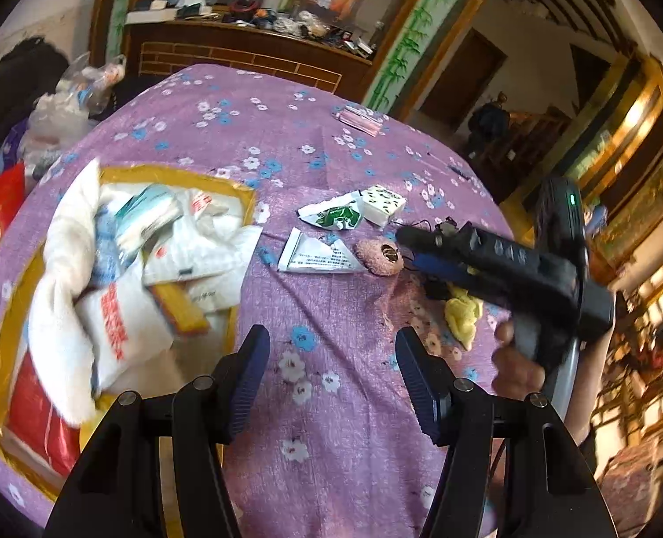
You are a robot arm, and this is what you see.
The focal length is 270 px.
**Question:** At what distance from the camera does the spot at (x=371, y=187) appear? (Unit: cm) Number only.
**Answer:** 36.8

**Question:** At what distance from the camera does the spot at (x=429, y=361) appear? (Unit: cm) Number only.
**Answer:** 9.1

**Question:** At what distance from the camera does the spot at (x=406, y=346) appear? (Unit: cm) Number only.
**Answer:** 10.5

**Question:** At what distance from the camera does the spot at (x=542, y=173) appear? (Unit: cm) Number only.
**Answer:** 164.9

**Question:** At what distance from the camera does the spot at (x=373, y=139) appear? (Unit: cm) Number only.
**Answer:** 53.4

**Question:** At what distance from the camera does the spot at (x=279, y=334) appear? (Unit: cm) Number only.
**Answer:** 21.6

